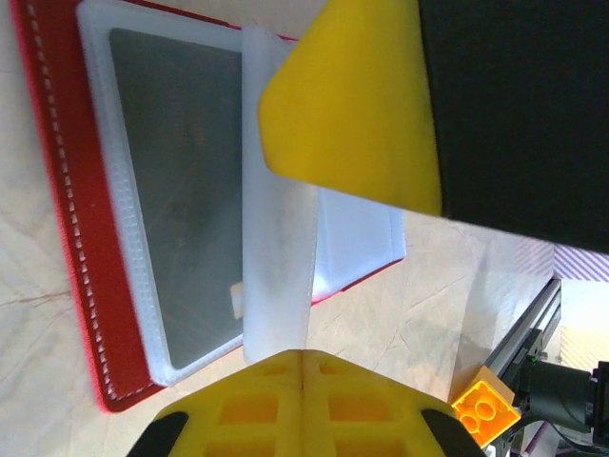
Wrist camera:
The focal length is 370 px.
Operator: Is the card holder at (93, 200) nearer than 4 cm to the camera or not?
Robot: No.
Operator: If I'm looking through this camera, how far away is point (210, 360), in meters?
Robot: Approximately 0.108 m.
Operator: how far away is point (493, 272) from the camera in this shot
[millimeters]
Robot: Approximately 351 mm.
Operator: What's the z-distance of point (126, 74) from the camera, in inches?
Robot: Approximately 3.4 in.
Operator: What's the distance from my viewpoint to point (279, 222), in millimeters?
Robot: Approximately 105 mm.
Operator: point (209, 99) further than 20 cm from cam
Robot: No.
